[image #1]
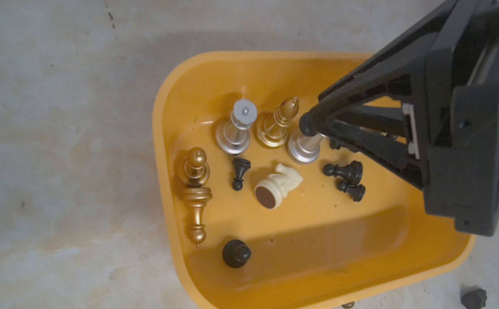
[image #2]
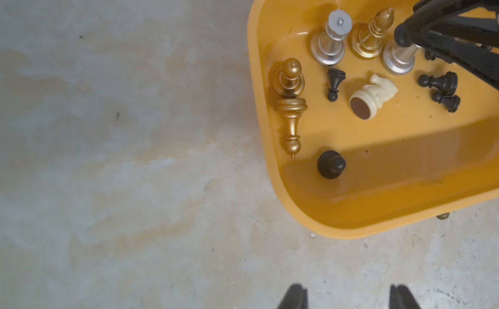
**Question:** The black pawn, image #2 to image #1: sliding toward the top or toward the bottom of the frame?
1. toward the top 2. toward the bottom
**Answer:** 2

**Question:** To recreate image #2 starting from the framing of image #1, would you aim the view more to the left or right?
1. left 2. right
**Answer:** 1

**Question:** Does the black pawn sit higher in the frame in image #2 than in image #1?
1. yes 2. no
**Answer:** 1

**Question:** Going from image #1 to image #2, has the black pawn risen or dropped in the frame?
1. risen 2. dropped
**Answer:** 1

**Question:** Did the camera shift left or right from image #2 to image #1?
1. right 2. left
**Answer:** 1

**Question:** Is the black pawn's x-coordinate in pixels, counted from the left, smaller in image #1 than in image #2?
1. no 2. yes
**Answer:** 2

